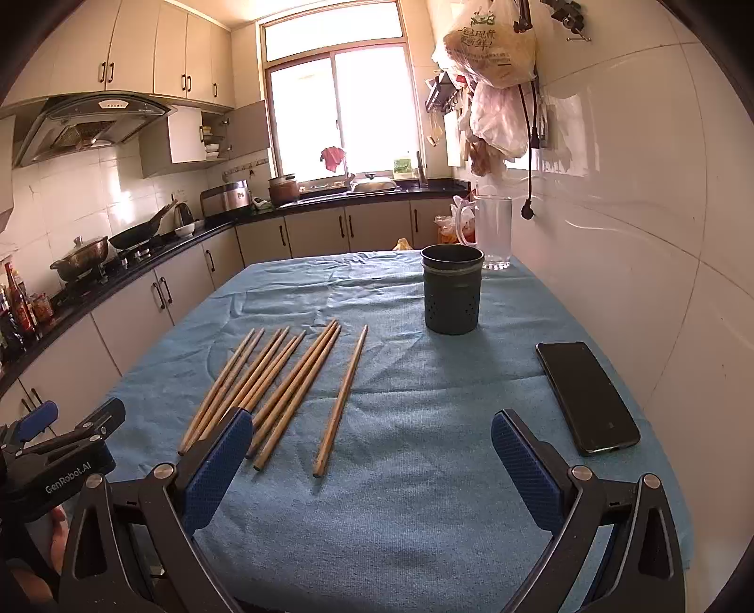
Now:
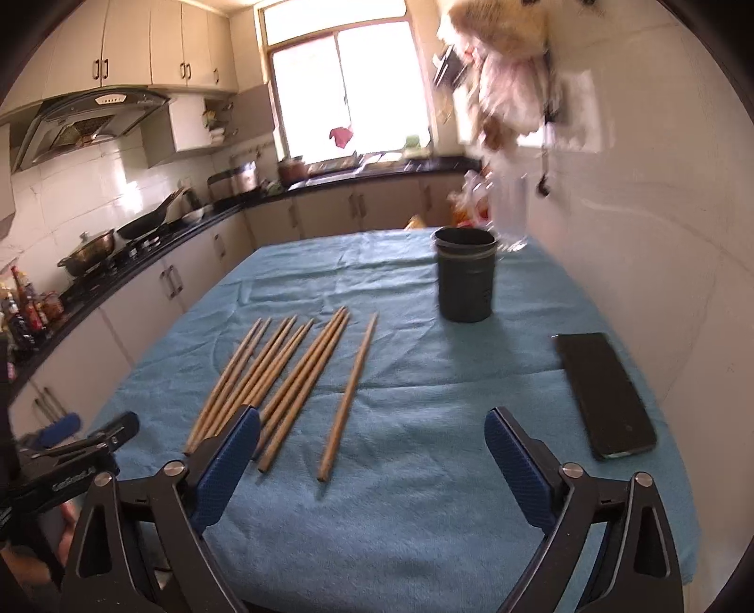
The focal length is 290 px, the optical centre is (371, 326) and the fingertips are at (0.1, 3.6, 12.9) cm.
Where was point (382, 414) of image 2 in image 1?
[374, 416]
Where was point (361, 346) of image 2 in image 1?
[353, 355]
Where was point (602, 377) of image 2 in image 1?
[584, 382]
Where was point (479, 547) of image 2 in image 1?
[473, 537]
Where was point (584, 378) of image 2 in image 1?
[567, 383]
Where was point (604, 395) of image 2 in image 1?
[586, 397]
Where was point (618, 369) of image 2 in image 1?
[600, 374]
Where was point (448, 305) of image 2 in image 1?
[435, 318]
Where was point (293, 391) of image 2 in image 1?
[287, 395]
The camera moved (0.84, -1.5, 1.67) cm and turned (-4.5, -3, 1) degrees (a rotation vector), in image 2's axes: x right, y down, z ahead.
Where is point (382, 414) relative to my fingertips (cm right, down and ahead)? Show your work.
Match in image 1: (374, 416)
Lens distortion: small
Corrected for the turn = (374, 416) rotated by (4.5, 3, -1) degrees = (390, 392)
Shift in y = 392 - 414 = -22 px
Pixels from centre = 392 - 326 = 66 px
Depth = (focal length * move down - pixels from centre * move ahead) / shift = (290 * (-1.5) - 66 * 1.67) / (-22) = (-435 - 110.22) / (-22) = -545.22 / (-22) = 24.8 cm
Right of the camera: about 1.0 cm
Down from the camera: about 7.8 cm
From the fingertips = (right, down, depth) - fingertips = (1.0, 7.8, 24.8) - (0.1, 3.6, 12.9) = (0.9, 4.2, 11.9) cm
Would the fingertips close on that exact spot? no
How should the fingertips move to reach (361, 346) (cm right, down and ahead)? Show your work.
Match in image 1: (353, 355)
Lens distortion: small
Corrected for the turn = (353, 355) rotated by (4.5, 3, -1) degrees = (369, 332)
Shift in y = 332 - 346 = -14 px
Pixels from centre = 332 - 326 = 6 px
Depth = (focal length * move down - pixels from centre * move ahead) / shift = (290 * (-1.5) - 6 * 1.67) / (-14) = (-435 - 10.02) / (-14) = -445.02 / (-14) = 31.8 cm
Right of the camera = (x - centre x) * depth / focal length = (361 - 371) * 31.8 / 290 = -1.1 cm
Down from the camera = (y - centre y) * depth / focal length = (346 - 326) * 31.8 / 290 = 2.2 cm
From the fingertips = (right, down, depth) - fingertips = (-1.1, 2.2, 31.8) - (0.1, 3.6, 12.9) = (-1.2, -1.4, 18.9) cm
Would the fingertips close on that exact spot? no
